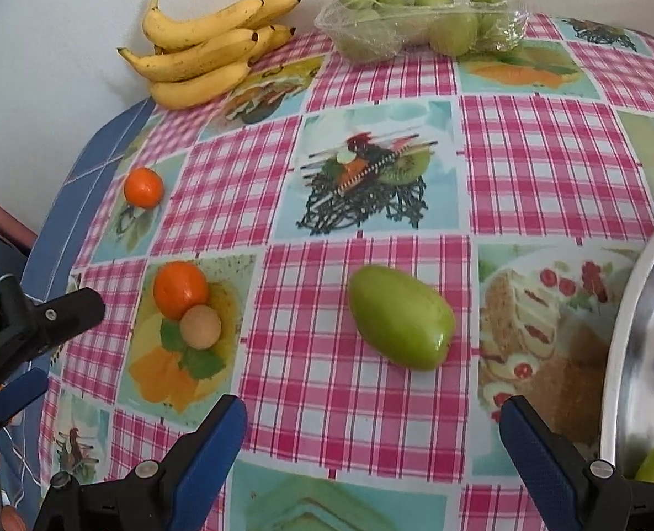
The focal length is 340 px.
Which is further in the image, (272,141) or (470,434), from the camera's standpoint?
(272,141)

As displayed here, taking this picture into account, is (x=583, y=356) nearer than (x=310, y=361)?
Yes

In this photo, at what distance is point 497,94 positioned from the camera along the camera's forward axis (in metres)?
0.206

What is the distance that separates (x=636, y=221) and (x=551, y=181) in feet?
0.193

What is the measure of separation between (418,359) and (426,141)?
0.147 meters

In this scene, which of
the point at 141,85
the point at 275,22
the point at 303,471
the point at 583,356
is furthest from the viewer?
the point at 141,85

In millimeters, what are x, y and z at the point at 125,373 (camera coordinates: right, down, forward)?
(-159, 76, 219)

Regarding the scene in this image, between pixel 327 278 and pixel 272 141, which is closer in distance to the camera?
pixel 327 278

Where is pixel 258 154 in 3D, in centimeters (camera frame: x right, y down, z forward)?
(-5.8, -9.1, 26.3)

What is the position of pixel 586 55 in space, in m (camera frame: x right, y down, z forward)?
(0.231, -0.214, 0.203)

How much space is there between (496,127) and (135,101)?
23.79 inches

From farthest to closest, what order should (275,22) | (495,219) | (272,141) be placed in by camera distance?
(275,22)
(272,141)
(495,219)

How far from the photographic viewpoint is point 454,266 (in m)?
0.164

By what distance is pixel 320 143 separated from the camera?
24.1cm

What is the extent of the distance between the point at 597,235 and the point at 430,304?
0.359 ft

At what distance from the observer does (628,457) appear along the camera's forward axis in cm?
8.6

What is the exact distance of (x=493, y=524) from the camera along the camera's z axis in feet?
0.334

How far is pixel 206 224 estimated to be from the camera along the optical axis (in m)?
0.250

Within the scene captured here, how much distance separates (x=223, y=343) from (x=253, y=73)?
1.067ft

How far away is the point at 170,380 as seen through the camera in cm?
19.9

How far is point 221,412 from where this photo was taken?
0.096 m

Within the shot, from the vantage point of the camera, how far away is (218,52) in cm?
30.7

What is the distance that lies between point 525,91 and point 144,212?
351 mm
